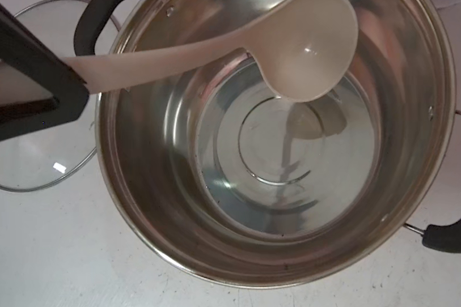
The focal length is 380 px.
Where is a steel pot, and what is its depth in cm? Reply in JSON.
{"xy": [261, 189], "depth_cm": 38.3}
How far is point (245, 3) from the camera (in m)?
0.363
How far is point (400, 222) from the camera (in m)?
0.232
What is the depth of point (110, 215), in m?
0.416
